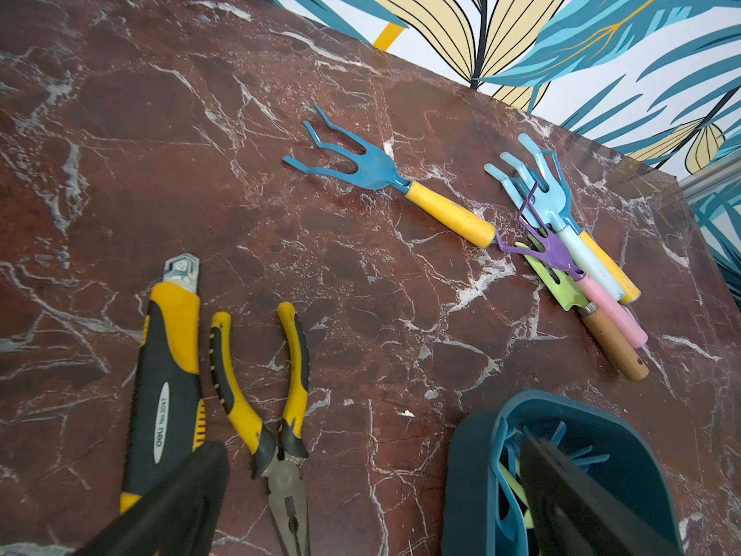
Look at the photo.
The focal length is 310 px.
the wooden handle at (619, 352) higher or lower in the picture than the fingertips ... higher
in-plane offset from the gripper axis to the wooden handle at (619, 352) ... 27 cm to the right; 13 cm down
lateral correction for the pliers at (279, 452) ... left
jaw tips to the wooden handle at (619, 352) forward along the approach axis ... 20 cm
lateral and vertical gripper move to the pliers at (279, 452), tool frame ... 6 cm to the left; 9 cm down
